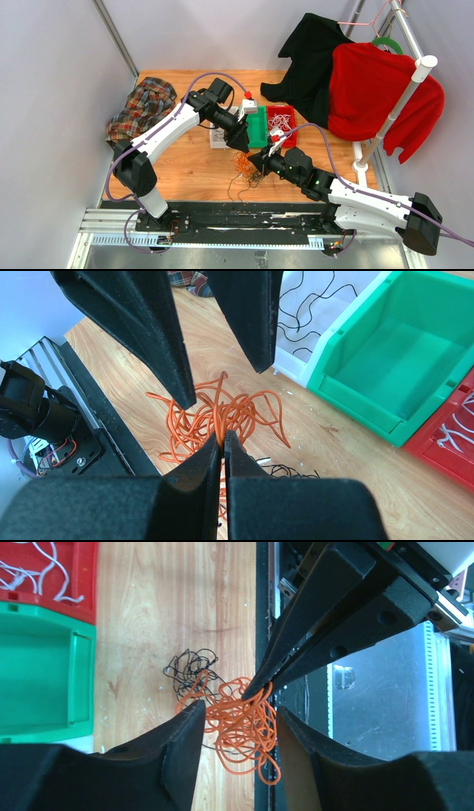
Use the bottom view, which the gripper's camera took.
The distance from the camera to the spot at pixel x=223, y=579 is 37.9 cm.
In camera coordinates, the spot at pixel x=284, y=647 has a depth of 14.9 cm.
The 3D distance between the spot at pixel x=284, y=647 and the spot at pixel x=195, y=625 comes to 23.3 cm.
